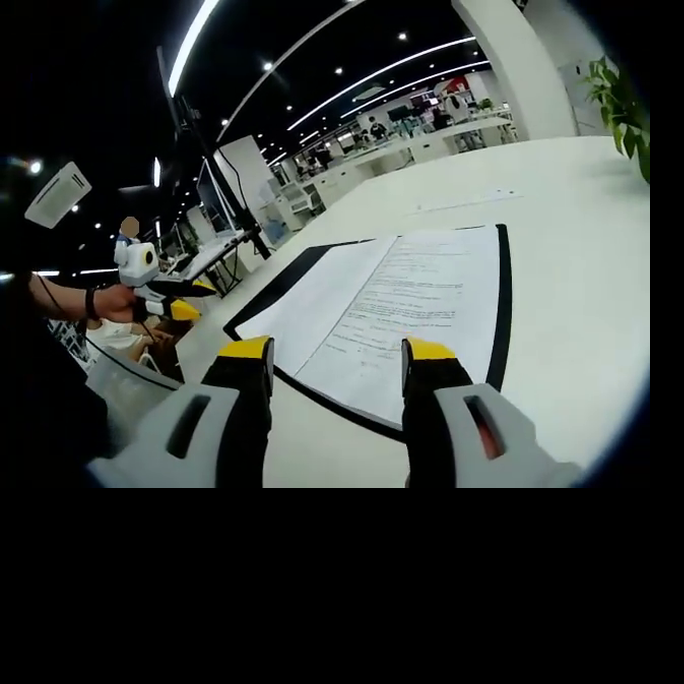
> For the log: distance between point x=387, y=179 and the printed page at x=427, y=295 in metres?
0.82 m
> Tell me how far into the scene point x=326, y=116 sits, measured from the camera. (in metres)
5.11 m
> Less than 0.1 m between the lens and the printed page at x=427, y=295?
No
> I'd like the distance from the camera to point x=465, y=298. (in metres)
0.19 m
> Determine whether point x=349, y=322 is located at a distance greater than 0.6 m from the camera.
No
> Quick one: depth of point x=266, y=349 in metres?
0.09 m
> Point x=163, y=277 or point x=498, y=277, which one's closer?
Point x=498, y=277
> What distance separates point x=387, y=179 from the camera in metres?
0.94 m
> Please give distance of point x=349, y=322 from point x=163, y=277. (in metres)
0.35 m
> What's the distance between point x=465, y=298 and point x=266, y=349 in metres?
0.20 m
